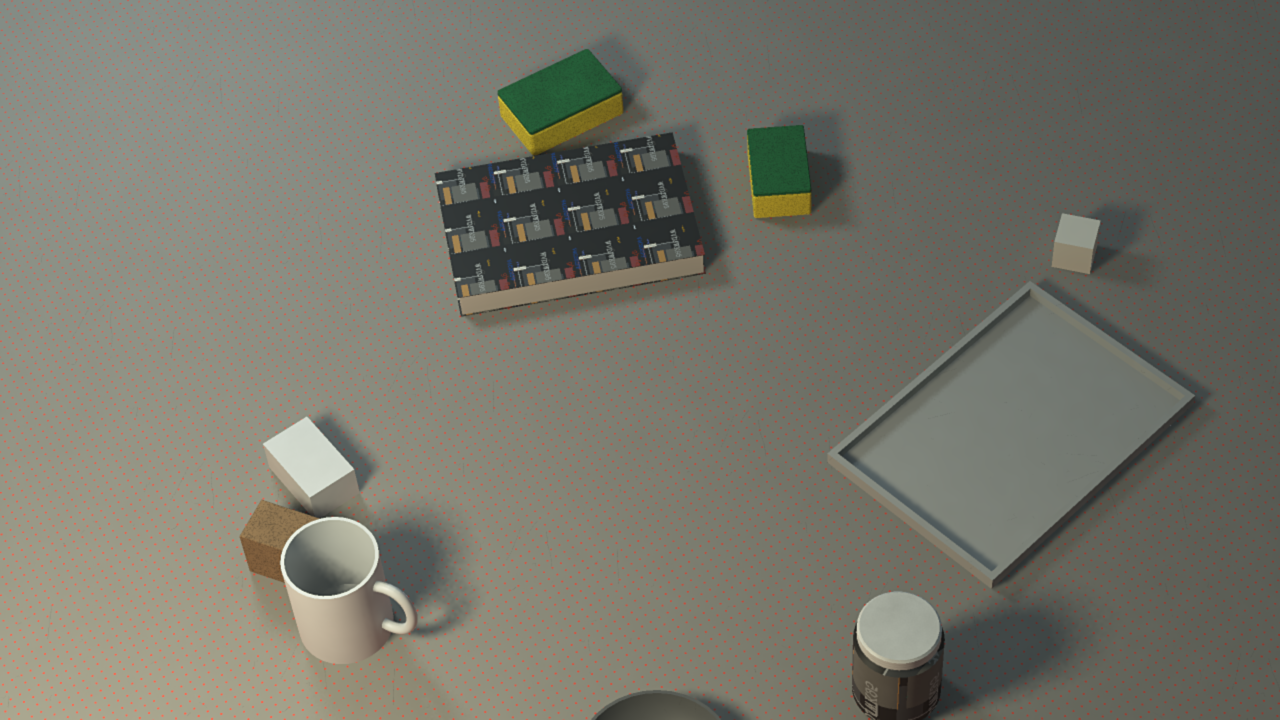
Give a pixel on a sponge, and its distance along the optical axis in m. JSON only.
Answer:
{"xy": [779, 171], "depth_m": 2.695}

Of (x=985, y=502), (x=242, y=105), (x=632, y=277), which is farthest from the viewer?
(x=242, y=105)

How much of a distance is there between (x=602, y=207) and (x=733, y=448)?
31.2 cm

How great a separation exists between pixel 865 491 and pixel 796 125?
17.25 inches

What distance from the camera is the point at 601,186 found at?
8.883ft

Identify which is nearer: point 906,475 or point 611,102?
point 906,475

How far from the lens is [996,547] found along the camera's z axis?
96.30 inches

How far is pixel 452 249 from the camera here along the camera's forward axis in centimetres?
266.6

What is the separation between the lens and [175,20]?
2.930m

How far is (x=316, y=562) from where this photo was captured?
2416 millimetres

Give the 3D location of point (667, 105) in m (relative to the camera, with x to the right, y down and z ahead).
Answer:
(0.029, -0.269, 2.813)

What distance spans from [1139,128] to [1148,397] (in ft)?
1.157

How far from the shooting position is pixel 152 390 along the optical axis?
261.3cm

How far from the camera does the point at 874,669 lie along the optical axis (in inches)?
89.52

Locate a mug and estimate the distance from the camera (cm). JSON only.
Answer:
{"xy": [337, 570], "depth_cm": 243.7}

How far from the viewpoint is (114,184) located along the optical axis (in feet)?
9.133

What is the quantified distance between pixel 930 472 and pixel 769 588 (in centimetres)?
19.8

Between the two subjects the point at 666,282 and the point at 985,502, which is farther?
the point at 666,282

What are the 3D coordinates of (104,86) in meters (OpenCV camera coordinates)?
(-0.579, -0.296, 2.873)
